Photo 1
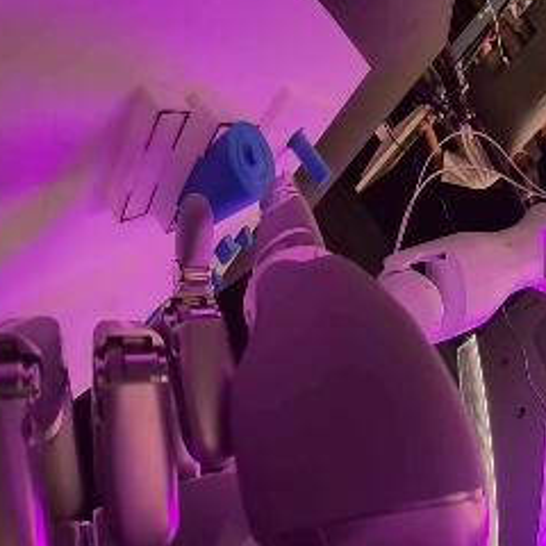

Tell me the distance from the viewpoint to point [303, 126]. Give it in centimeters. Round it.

26

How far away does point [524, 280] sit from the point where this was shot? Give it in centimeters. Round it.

38

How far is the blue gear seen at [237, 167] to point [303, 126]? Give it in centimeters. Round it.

15

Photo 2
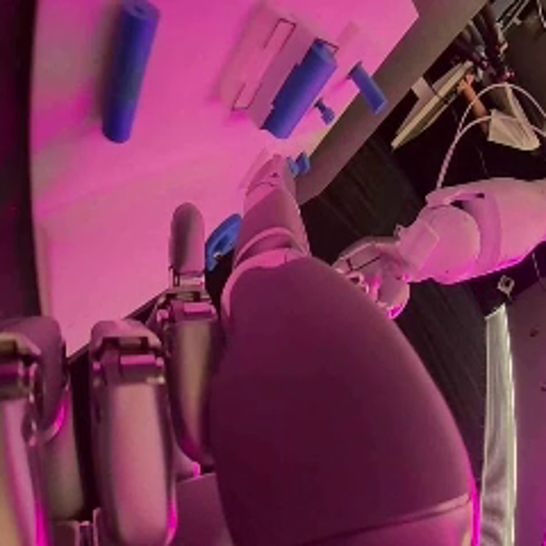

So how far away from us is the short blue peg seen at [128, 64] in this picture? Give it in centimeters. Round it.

9

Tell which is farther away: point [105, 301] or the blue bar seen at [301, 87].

point [105, 301]

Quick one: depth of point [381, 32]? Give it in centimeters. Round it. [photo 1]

26

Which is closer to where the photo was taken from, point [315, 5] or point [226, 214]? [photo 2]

point [315, 5]

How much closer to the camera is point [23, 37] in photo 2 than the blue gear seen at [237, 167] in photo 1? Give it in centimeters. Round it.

7

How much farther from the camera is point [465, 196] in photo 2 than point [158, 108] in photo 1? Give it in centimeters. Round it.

29

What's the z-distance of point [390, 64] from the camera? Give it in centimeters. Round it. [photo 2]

39

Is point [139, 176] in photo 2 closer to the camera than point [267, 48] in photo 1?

no

